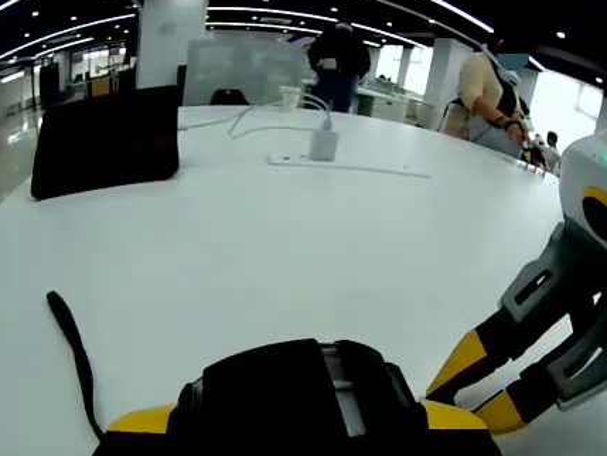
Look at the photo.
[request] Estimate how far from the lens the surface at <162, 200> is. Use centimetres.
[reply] 33.5 centimetres
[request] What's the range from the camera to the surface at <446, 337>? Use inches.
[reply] 8.1 inches
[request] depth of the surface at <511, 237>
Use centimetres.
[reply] 39.2 centimetres
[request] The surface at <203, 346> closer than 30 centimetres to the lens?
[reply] yes
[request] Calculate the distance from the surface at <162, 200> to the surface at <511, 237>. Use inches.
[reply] 19.8 inches
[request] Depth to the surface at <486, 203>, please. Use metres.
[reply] 0.506 metres
